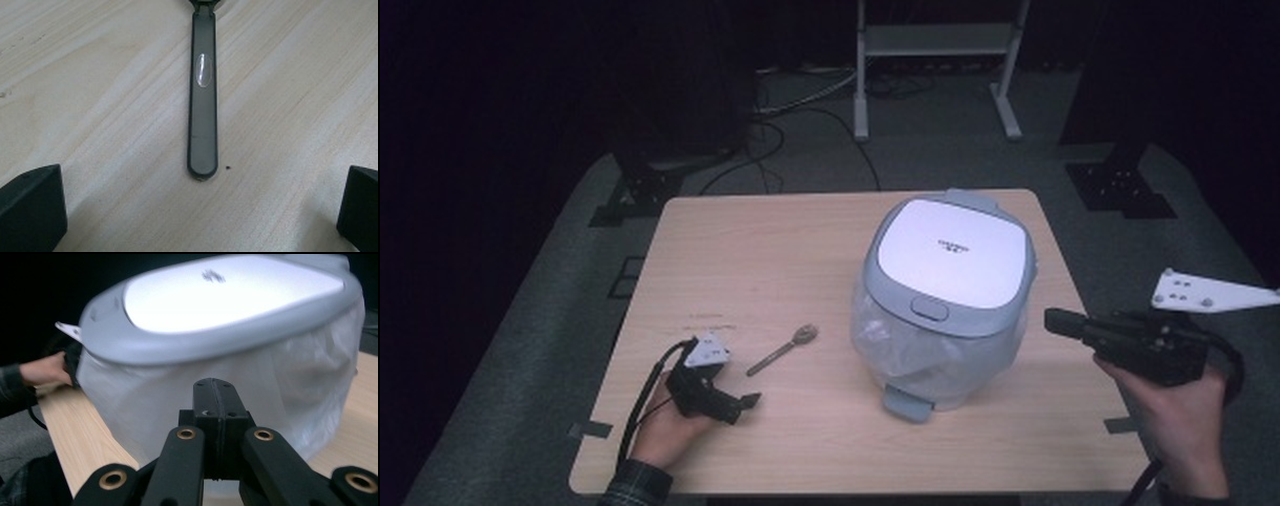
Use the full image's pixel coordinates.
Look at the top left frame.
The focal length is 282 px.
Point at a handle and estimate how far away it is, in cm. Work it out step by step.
Position in the image: (203, 97)
Edge pixels: (190, 89), (216, 90)
Span in pixels = √((216 − 190)² + (90 − 89)²) = 26 px
True span ≈ 1.1 cm
Distance from the camera = focal length × true span / span in pixels = 282 × 1.1 / 26 = 11.9 cm
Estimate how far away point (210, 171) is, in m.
0.104
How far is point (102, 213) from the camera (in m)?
0.101
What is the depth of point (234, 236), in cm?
9.8
